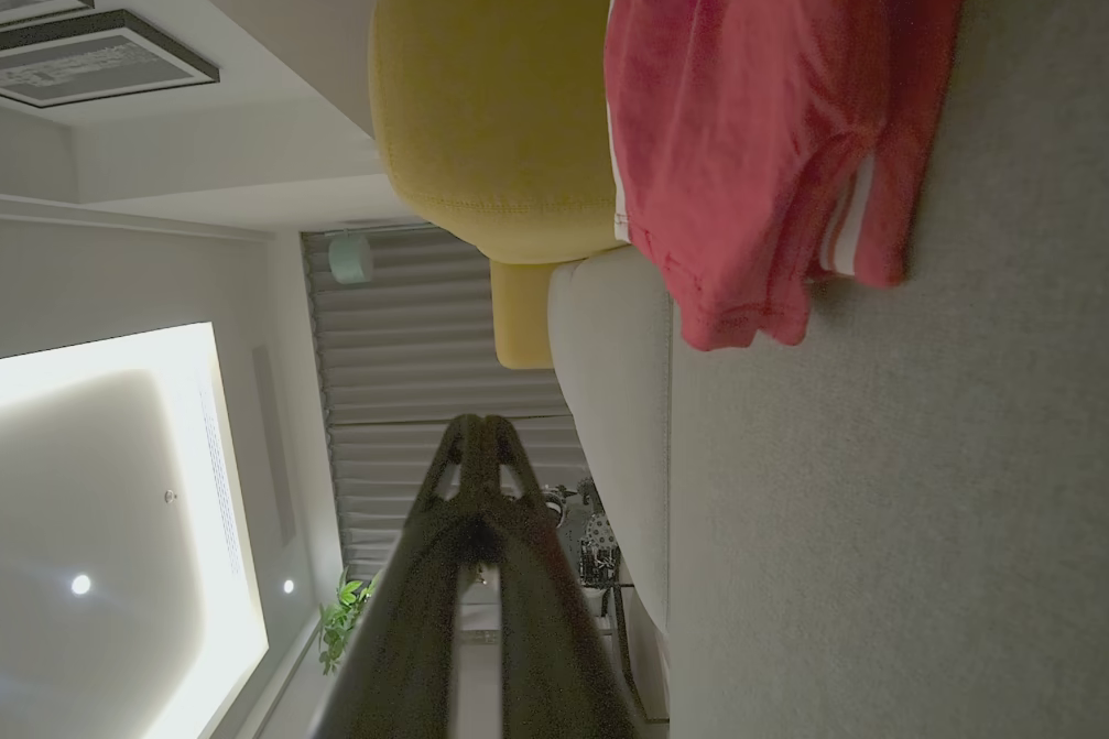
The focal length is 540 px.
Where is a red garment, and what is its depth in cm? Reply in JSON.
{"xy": [762, 111], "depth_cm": 17.3}
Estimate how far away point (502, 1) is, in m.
0.531
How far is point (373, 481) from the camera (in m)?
4.199
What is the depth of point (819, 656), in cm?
24.6
